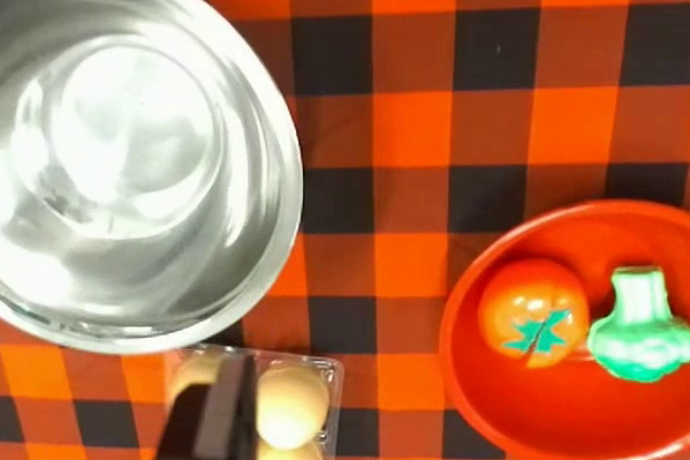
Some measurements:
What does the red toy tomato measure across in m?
0.055 meters
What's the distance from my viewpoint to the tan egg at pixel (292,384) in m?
0.478 meters
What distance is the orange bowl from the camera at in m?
0.495 meters
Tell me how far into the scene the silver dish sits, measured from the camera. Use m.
0.452 meters
